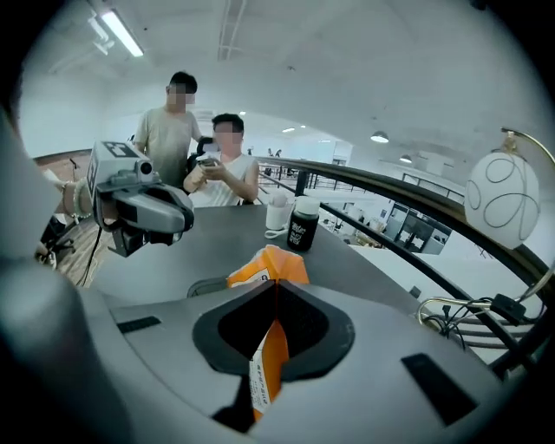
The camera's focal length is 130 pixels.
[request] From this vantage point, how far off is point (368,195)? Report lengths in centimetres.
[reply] 544.2 cm
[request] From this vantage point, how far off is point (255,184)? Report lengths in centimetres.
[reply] 85.9 cm
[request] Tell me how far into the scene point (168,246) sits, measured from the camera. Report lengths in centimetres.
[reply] 31.8 cm
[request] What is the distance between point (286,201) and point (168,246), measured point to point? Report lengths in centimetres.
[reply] 40.8 cm
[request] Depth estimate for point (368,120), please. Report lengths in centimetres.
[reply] 306.0 cm
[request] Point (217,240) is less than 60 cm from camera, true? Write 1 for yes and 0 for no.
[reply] 1
